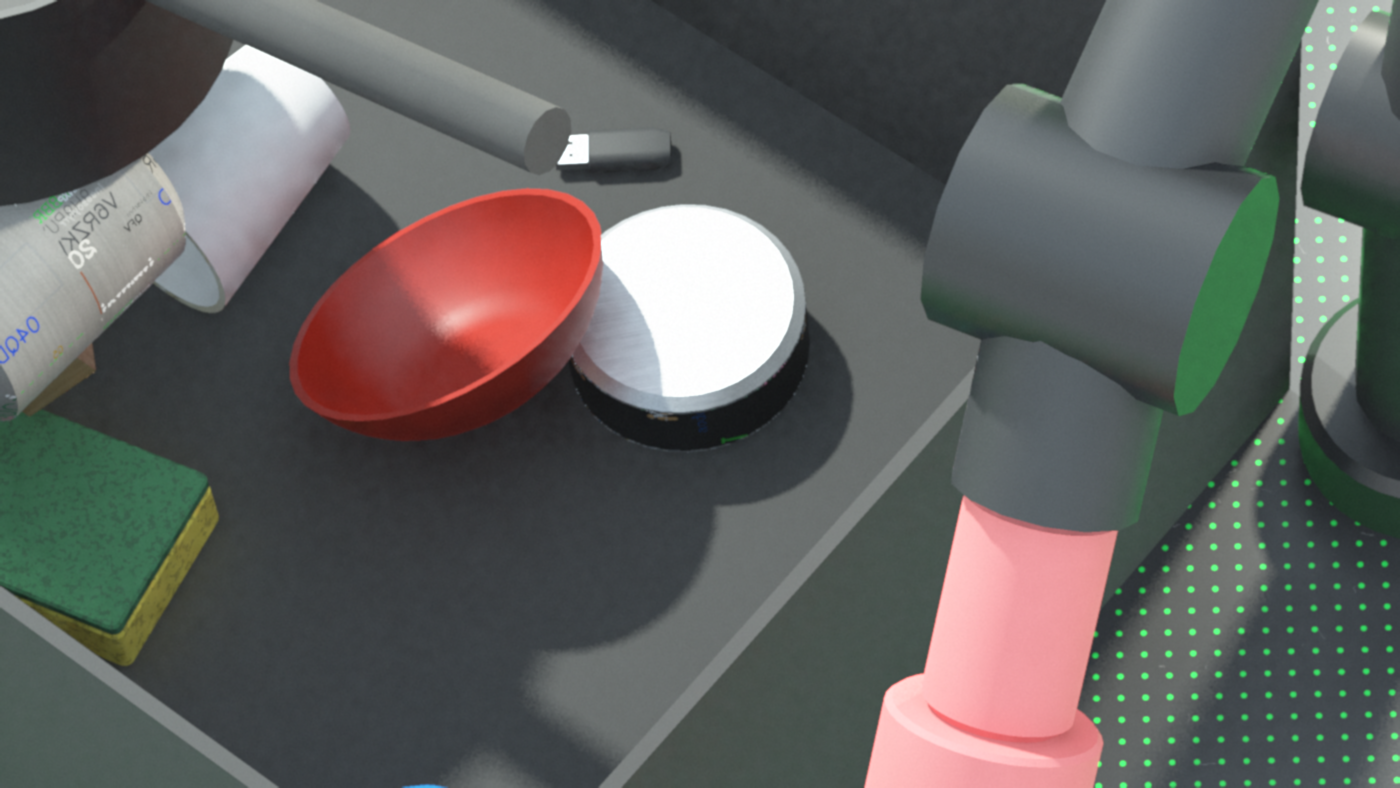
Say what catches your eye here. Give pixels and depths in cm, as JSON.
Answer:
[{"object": "bowl", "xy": [453, 317], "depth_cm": 186.6}]

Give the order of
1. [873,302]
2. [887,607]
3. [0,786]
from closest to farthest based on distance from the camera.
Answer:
[887,607], [0,786], [873,302]

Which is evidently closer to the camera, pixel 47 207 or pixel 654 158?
pixel 47 207

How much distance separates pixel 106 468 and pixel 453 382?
0.404 feet

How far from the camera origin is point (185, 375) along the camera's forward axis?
187.9 cm

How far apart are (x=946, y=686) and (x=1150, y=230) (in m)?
0.143

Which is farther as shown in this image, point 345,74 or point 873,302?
point 873,302

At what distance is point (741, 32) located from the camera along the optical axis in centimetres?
191.7

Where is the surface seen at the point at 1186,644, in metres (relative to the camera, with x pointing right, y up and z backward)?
(0.165, -0.085, -1.796)

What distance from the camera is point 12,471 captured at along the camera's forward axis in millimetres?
1830

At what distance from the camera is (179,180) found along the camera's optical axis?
1842 millimetres

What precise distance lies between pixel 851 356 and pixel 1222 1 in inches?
20.03

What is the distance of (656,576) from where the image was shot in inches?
71.74

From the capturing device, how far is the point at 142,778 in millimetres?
1618

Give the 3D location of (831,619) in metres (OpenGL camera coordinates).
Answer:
(0.040, -0.068, -1.602)

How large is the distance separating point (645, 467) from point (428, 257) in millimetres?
109

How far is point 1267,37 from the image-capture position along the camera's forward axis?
1.373m

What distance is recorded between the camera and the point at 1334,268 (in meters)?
1.869
